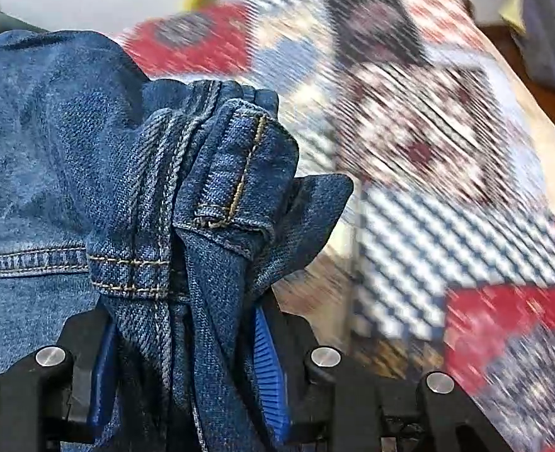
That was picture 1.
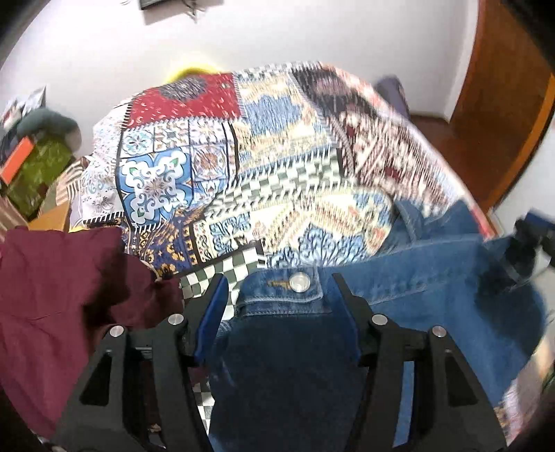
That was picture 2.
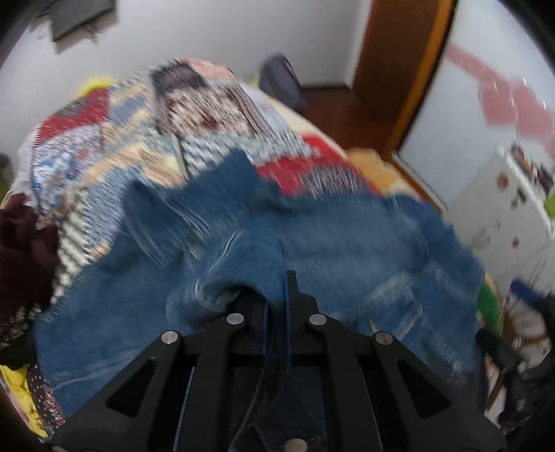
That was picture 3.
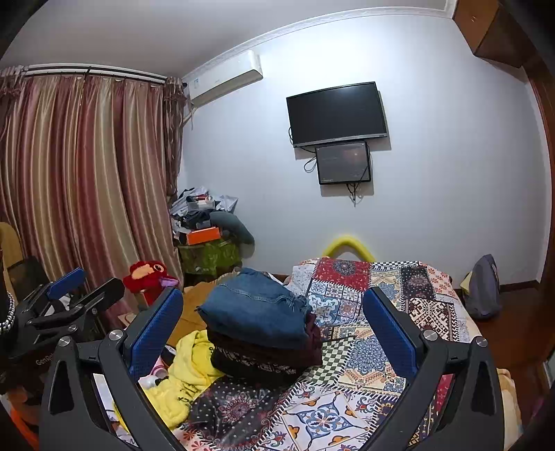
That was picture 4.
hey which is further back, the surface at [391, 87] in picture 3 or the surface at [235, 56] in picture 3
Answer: The surface at [391, 87] in picture 3
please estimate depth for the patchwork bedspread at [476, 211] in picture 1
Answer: About 0.386 metres
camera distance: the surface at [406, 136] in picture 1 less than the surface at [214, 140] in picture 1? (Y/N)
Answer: N
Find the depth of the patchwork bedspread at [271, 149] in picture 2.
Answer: About 0.349 metres
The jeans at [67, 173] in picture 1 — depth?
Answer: About 0.121 metres
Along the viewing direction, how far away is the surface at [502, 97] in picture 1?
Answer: About 0.460 metres
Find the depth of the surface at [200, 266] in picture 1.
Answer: About 0.095 metres
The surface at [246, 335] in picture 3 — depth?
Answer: About 0.072 metres
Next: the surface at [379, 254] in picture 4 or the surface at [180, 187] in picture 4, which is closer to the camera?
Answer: The surface at [379, 254] in picture 4
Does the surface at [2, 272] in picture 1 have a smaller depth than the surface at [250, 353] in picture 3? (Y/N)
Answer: N
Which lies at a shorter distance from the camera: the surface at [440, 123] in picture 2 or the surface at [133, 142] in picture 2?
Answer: The surface at [133, 142] in picture 2
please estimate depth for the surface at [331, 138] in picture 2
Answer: About 0.329 metres
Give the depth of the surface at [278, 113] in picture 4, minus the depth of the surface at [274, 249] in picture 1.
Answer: 1.539 metres
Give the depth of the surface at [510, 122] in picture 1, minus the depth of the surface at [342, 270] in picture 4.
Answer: -0.463 metres
